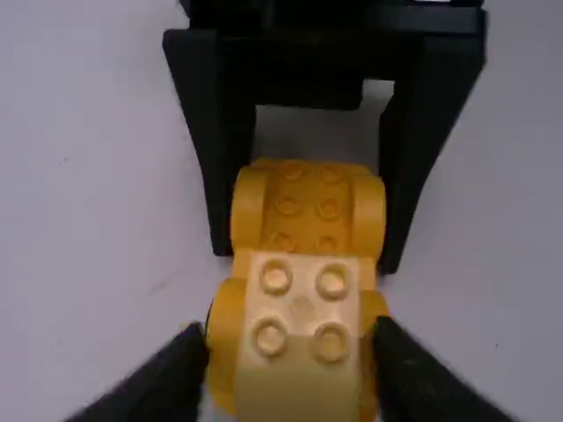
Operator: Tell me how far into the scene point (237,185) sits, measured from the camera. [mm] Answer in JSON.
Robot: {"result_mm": 128}
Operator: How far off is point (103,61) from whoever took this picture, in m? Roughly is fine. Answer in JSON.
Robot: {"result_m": 0.21}
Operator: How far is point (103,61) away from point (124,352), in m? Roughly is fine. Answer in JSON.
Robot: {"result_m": 0.17}
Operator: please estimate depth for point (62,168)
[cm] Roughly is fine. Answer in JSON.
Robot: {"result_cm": 17}
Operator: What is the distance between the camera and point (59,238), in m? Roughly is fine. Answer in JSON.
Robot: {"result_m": 0.15}
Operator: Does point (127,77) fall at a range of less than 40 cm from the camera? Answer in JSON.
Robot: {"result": true}
